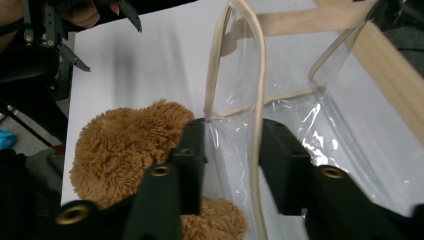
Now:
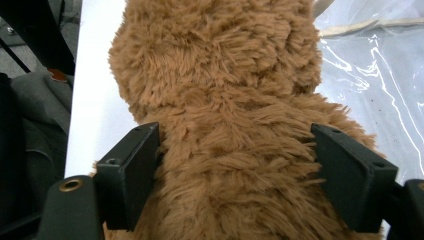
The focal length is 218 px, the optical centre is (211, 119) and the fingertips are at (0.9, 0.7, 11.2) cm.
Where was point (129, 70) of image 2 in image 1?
[76, 187]
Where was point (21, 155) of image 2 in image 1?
[32, 220]
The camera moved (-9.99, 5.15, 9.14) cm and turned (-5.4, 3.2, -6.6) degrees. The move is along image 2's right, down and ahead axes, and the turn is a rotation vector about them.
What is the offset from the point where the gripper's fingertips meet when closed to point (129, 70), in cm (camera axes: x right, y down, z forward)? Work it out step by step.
Match in image 1: (76, 187)
Lens distortion: small
With the camera's turn undone = (76, 187) rotated by (5.4, -3.2, 6.6) degrees = (56, 150)
Shift in y = 150 - 70 = 80 px
Pixels from centre = 150 - 119 = 31 px
Depth = (focal length · move down - pixels from centre · move ahead) / shift = (218 · 5.15 - 31 · 9.14) / 80 = (1122.7 - 283.34) / 80 = 839.36 / 80 = 10.5 cm
Right of the camera = (x - centre x) · depth / focal length = (129 - 211) · 10.5 / 218 = -3.9 cm
Down from the camera = (y - centre y) · depth / focal length = (70 - 119) · 10.5 / 218 = -2.4 cm
Offset = (right, down, depth) - fingertips = (-3.9, -2.4, 10.5) - (0.9, 0.7, 11.2) = (-4.8, -3.1, -0.7) cm
Between the fingers? no
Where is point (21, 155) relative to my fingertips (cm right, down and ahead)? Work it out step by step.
Match in image 1: (32, 220)
Lens distortion: small
With the camera's turn undone = (32, 220) rotated by (5.4, -3.2, 6.6) degrees = (8, 179)
Shift in y = 179 - 155 = 24 px
Pixels from centre = 179 - 119 = 60 px
Depth = (focal length · move down - pixels from centre · move ahead) / shift = (218 · 5.15 - 60 · 9.14) / 24 = (1122.7 - 548.4) / 24 = 574.3 / 24 = 23.9 cm
Right of the camera ≈ -21.1 cm
Down from the camera ≈ 3.9 cm
Offset = (right, down, depth) - fingertips = (-21.1, 3.9, 23.9) - (0.9, 0.7, 11.2) = (-22.0, 3.2, 12.7) cm
Between the fingers? no
